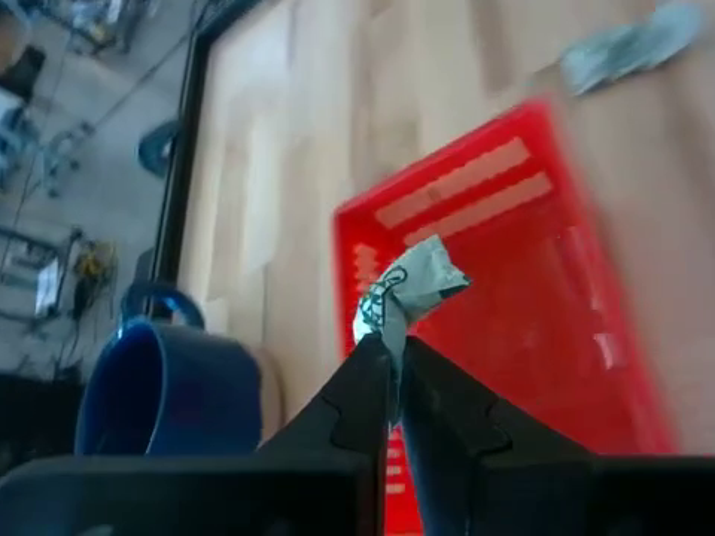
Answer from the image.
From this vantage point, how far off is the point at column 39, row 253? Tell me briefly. The point at column 39, row 253 appears at a camera distance of 299.2 centimeters.
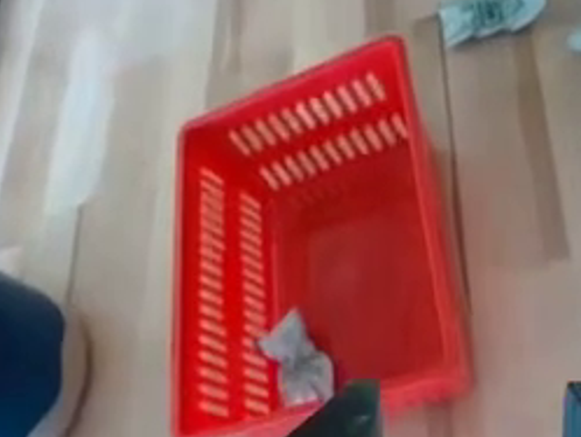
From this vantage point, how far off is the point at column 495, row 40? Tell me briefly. The point at column 495, row 40 appears at a camera distance of 35.9 centimeters.
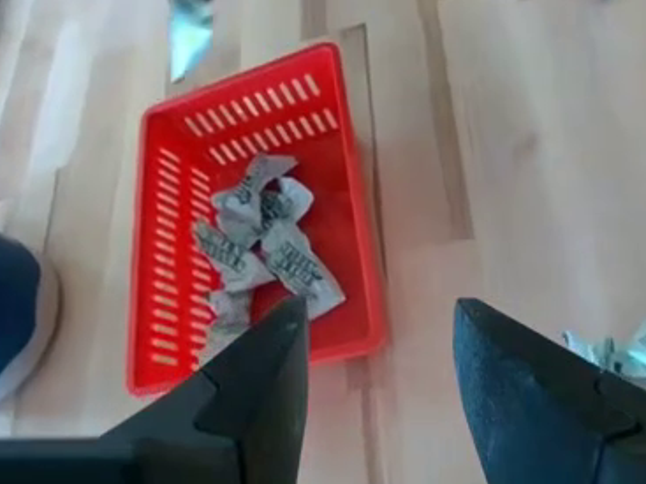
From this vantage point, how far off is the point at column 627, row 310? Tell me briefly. The point at column 627, row 310 appears at a camera distance of 22.9 centimeters.
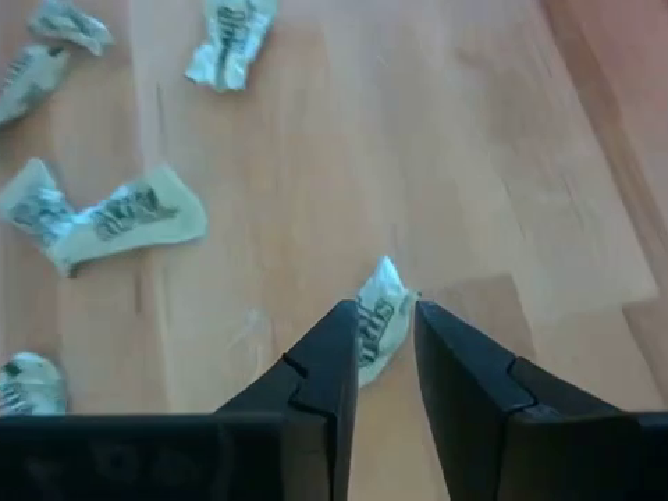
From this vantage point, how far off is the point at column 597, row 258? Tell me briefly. The point at column 597, row 258 appears at a camera distance of 14.9 centimeters.
